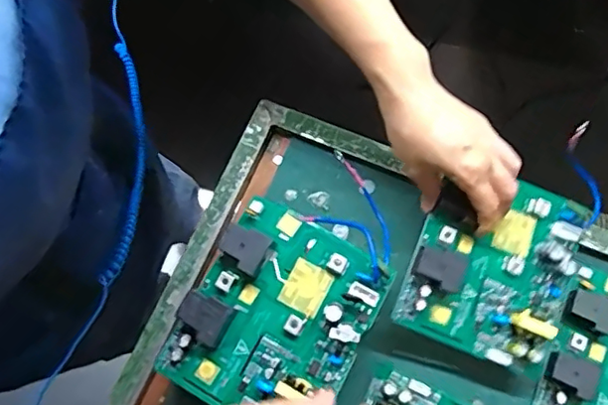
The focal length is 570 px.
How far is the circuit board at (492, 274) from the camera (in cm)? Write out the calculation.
Endpoints: (526, 183), (464, 352)
Real span ≈ 13.1 cm
Span in the image = √((526 - 464)² + (352 - 183)²) = 180 px
Depth = focal length × real span / span in the image = 570 × 13.1 / 180 = 41.5 cm
